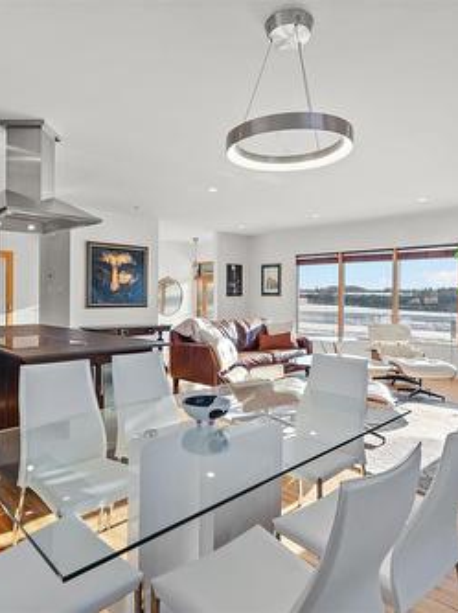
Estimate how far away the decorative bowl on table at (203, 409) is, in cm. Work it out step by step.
Opposite edges: (182, 407), (230, 400)
Actual span ≈ 20.4 cm
Span in pixels = √((230 - 182)² + (407 - 400)²) = 49 px
Focal length ≈ 430 px
Distance = focal length × actual span / span in pixels = 430 × 20.4 / 49 = 179.0 cm
